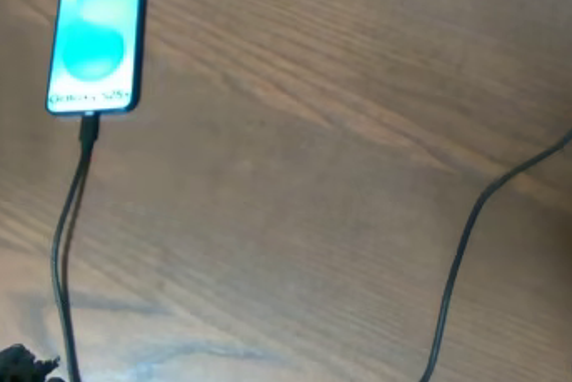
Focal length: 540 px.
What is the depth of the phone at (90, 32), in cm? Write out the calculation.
Physical span ≈ 7.9 cm
Opposite edges: (55, 30), (143, 36)
Apparent span = √((143 - 55)² + (36 - 30)²) = 88 px
Depth = focal length × physical span / apparent span = 540 × 7.9 / 88 = 48.5 cm
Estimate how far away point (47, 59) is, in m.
0.467
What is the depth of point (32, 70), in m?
0.464
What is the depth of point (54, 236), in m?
0.416
